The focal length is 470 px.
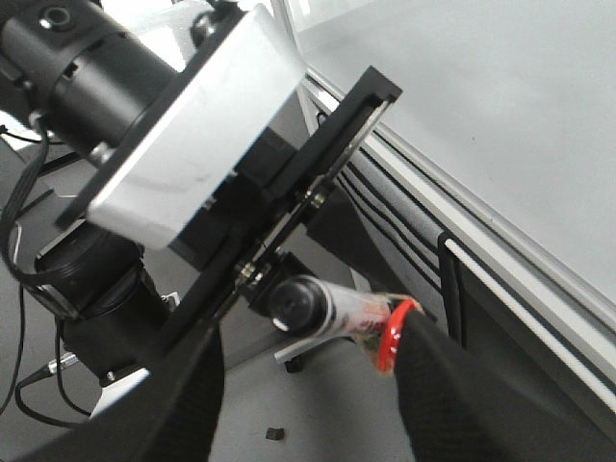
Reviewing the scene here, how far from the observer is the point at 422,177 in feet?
1.79

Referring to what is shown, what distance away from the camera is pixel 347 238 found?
19.7 cm

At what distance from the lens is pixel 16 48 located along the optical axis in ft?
0.58

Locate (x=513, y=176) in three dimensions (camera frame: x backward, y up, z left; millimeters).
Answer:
(-352, 33, -150)

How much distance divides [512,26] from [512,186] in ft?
0.39

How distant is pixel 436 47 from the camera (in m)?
0.38

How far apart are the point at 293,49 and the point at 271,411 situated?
3.893 feet

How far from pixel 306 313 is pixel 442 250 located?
46.6cm

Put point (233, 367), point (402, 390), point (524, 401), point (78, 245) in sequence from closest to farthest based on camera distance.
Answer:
point (524, 401)
point (402, 390)
point (78, 245)
point (233, 367)

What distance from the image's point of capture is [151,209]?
12.2cm

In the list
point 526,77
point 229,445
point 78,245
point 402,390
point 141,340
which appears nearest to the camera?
point 402,390

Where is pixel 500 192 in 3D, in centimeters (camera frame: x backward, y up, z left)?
(-37.9, 2.2, -15.1)

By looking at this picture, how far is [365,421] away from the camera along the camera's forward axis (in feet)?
3.61

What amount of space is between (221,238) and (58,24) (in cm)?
9.9

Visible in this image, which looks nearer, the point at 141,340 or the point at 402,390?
the point at 402,390

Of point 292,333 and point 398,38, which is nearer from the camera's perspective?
point 292,333

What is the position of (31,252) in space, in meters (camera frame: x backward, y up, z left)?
(-0.393, -0.026, 0.232)

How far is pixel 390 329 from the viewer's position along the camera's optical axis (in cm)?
14.9

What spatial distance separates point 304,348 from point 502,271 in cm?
91.1

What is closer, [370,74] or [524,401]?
[524,401]

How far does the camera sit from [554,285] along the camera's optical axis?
0.37 meters

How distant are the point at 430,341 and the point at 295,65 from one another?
3.18 inches

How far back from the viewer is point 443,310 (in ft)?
2.09
